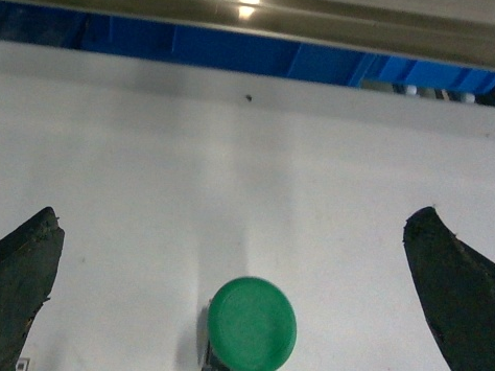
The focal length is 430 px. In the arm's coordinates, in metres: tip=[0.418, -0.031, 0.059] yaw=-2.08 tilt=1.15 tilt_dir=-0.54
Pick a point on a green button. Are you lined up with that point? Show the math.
Green button: at (250, 314)
Spot straight below the gripper: (190, 340)
Gap right in the image ≈ 0.019 m
Gap up in the image ≈ -0.002 m
Image right, in the arm's axes = (cos(yaw), sin(yaw)) = (cos(-2.08), sin(-2.08)) = (-0.487, -0.873)
Image up, in the arm's axes = (-sin(yaw), cos(yaw)) = (0.873, -0.487)
Move = gap right × image right + gap up × image up = 0.019 × (-0.487, -0.873) + (-0.002) × (0.873, -0.487) = (-0.011, -0.016) m
Goal = tip + move = (0.418, -0.031) + (-0.011, -0.016) = (0.407, -0.047) m
Distance to move = √((-0.011)² + (-0.016)²) = 0.019 m
Lined up (within 0.02 m)? 0.019 < 0.02, so yes
